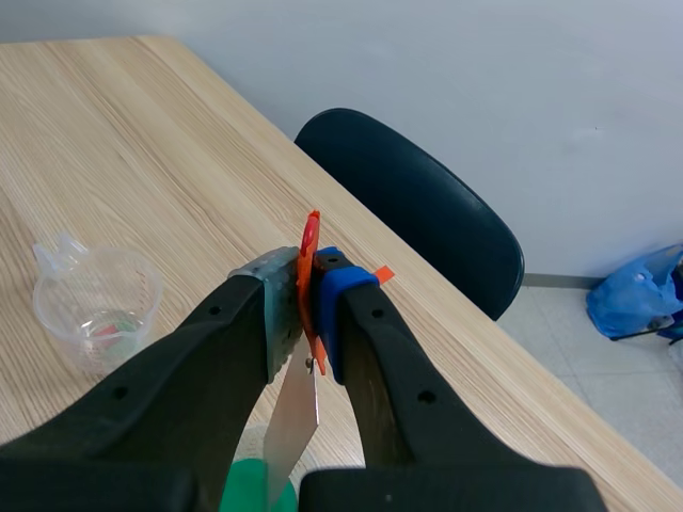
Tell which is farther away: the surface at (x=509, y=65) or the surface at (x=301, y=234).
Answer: surface at (x=509, y=65)
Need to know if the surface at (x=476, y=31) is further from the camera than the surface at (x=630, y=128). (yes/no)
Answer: no
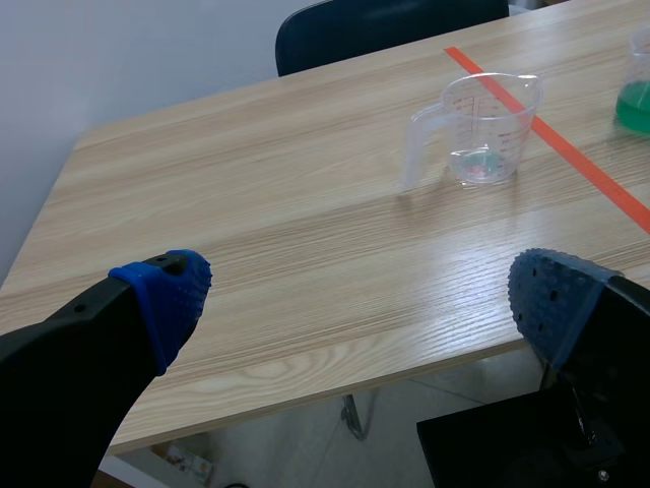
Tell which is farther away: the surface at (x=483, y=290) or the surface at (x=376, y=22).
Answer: surface at (x=376, y=22)
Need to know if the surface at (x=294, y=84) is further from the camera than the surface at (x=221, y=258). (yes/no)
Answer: yes
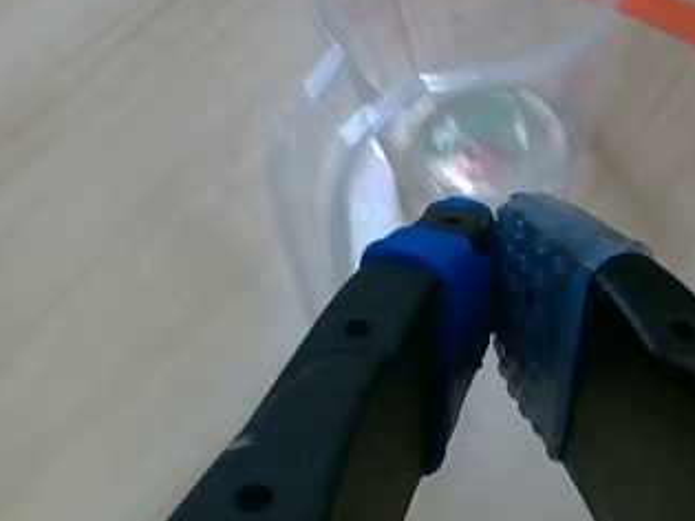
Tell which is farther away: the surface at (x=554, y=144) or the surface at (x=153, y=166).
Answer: surface at (x=153, y=166)
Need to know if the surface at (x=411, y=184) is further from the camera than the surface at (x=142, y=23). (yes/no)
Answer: no
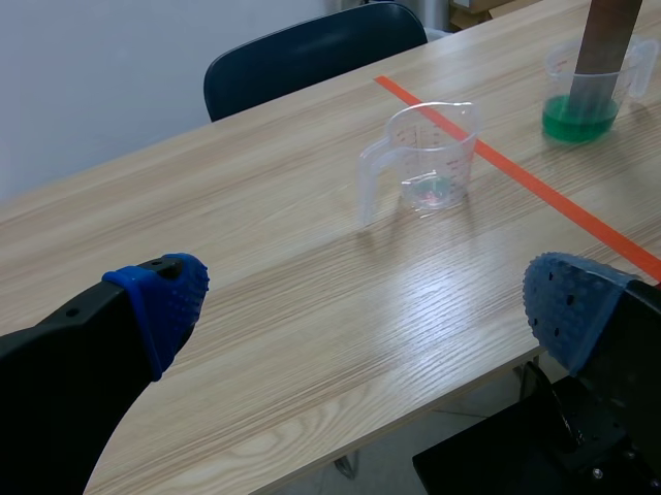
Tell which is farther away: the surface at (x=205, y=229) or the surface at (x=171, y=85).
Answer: surface at (x=171, y=85)
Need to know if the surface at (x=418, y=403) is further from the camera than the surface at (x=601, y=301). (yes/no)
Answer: yes
